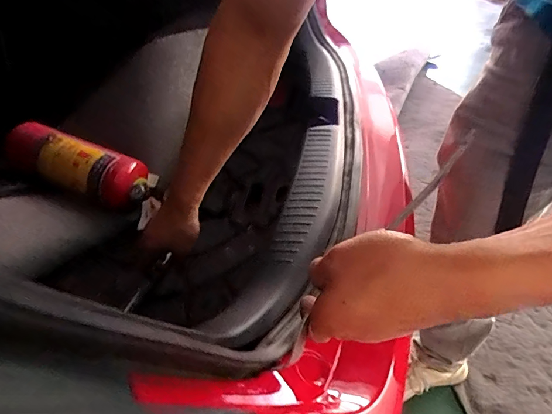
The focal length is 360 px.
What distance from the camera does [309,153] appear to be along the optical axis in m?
0.537

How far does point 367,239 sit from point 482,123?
0.396 metres

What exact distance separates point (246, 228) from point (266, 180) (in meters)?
0.153

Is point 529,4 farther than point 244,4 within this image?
Yes

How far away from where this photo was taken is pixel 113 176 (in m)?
0.690

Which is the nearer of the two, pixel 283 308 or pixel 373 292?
pixel 373 292

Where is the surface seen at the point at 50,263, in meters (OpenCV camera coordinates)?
(-0.405, 0.103, 0.632)

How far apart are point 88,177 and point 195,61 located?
1.444ft

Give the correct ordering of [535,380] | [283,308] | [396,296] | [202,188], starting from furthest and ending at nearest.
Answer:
[535,380]
[202,188]
[283,308]
[396,296]

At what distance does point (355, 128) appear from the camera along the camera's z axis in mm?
619

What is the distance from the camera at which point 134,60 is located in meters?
0.869

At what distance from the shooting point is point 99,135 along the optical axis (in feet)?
2.649

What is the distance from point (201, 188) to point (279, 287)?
0.638 feet

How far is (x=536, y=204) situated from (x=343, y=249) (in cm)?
44.1

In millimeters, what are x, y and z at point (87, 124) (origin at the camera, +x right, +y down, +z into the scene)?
(-414, -180, 792)

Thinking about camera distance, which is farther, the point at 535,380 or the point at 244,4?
the point at 535,380

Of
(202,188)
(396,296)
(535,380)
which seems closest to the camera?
(396,296)

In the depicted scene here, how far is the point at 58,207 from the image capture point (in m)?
0.637

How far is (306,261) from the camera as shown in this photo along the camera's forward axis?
1.279ft

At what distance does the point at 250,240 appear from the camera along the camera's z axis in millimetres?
664

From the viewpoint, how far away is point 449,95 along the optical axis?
2.187 m

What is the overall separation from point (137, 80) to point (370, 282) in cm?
84.6

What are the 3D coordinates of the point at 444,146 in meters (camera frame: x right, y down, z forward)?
(0.267, -0.096, 0.577)
